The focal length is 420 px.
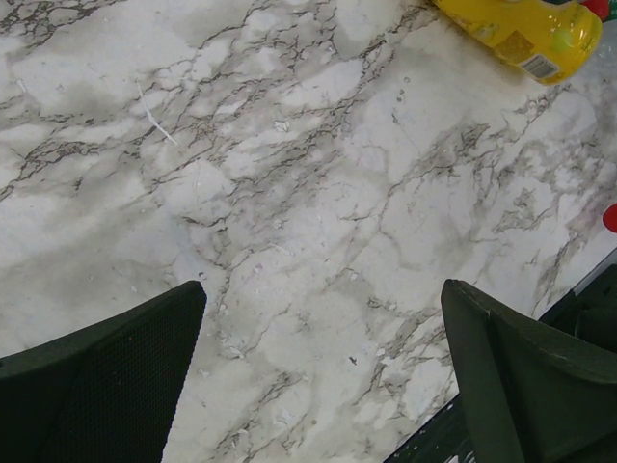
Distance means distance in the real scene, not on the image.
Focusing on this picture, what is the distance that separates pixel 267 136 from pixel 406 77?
0.14 meters

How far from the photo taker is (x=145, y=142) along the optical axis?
0.26 metres

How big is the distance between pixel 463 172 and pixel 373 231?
11.1 centimetres

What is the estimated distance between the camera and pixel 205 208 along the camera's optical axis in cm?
27.5

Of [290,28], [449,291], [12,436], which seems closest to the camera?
[12,436]

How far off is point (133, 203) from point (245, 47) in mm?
126

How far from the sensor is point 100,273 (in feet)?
0.82

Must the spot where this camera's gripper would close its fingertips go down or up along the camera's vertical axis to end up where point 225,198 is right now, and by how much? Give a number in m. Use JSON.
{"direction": "up", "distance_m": 0.042}

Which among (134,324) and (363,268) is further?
(363,268)

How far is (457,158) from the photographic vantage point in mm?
366

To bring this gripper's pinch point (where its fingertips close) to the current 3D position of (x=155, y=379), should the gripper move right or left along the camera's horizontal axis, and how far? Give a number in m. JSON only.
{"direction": "left", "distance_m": 0.045}

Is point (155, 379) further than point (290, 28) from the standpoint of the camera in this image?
No

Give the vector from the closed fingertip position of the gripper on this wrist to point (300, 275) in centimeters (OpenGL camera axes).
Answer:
(-1.0, -1.1, -15.4)

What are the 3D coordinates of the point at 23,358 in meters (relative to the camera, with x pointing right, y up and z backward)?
(-0.054, -0.024, -0.083)

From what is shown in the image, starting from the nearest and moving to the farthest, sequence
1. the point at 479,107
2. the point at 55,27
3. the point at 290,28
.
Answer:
1. the point at 55,27
2. the point at 290,28
3. the point at 479,107

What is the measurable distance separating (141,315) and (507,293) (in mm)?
376

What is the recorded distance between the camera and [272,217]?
0.29 meters

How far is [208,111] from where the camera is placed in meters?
0.28

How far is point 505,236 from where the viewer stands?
0.39 meters

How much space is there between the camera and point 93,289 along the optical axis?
249mm

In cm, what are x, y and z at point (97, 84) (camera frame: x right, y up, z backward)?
(-12.0, 8.4, -24.9)

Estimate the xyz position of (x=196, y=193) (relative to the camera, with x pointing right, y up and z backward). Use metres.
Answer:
(-0.071, 0.024, -0.272)

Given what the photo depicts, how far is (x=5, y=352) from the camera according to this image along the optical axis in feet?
0.76

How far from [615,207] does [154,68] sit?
0.46 metres

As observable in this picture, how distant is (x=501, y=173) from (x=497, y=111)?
59 mm

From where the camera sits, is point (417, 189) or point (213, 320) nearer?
point (213, 320)

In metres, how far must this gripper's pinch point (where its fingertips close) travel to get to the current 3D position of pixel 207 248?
0.14
